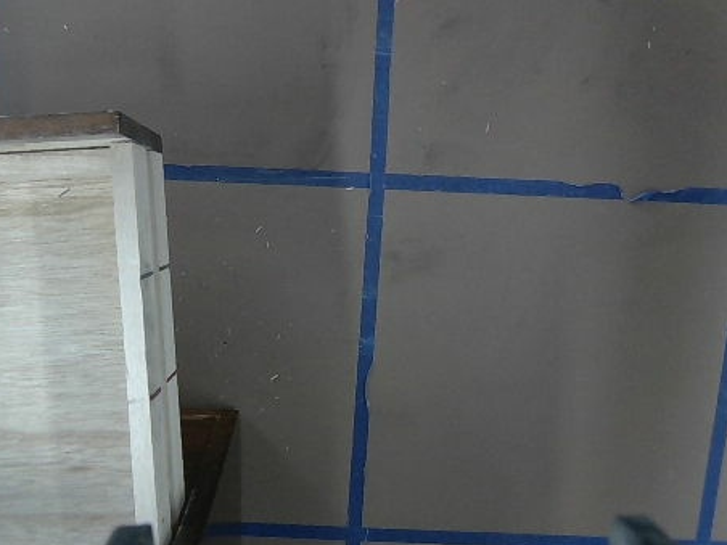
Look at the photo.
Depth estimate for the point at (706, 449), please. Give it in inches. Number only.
20.1

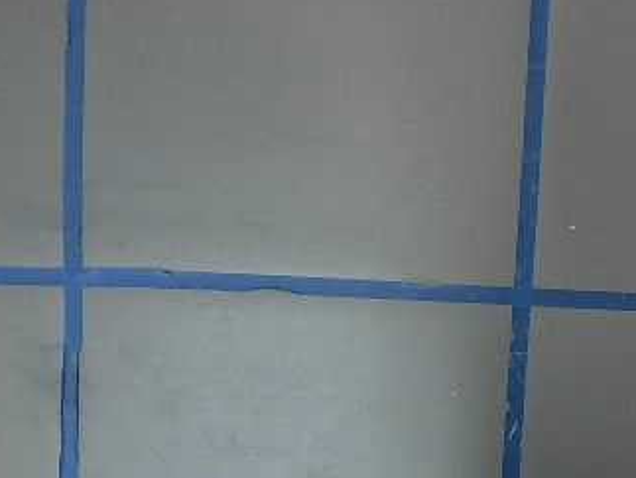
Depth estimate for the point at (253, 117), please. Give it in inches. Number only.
19.3

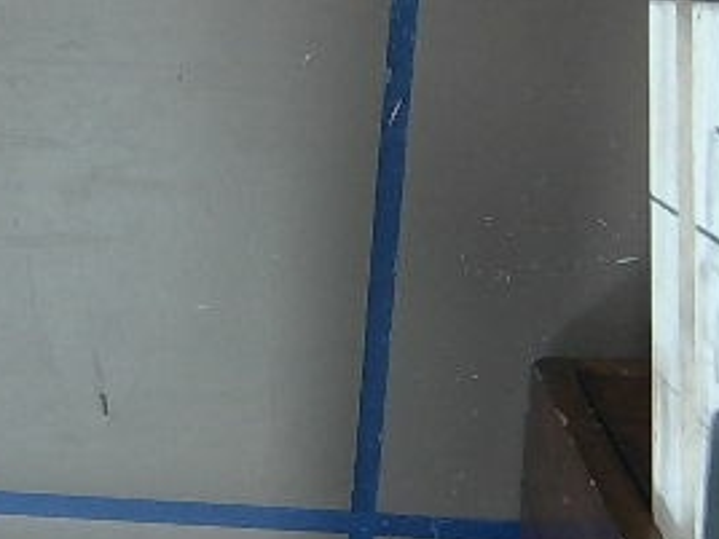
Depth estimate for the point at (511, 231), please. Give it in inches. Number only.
18.4

